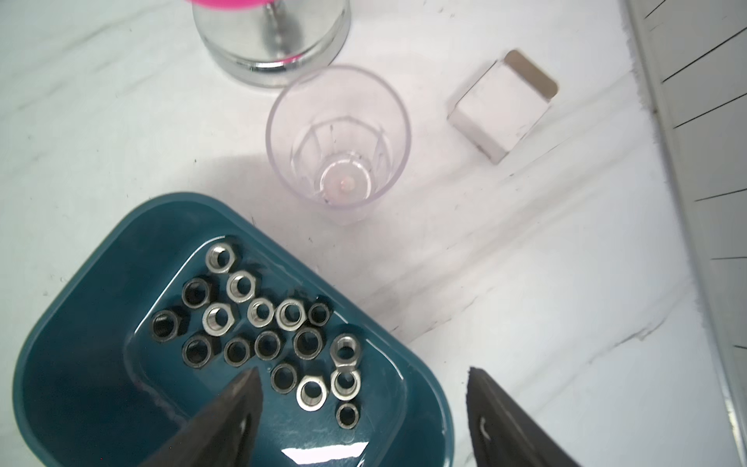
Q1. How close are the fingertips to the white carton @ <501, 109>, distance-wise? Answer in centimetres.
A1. 23.1 cm

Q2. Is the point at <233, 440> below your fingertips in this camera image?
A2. yes

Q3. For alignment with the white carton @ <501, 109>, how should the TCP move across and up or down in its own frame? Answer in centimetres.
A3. right by 11.4 cm, then up by 7.6 cm

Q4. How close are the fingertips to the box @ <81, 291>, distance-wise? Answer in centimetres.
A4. 19.9 cm

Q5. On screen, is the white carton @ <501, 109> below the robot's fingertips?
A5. no

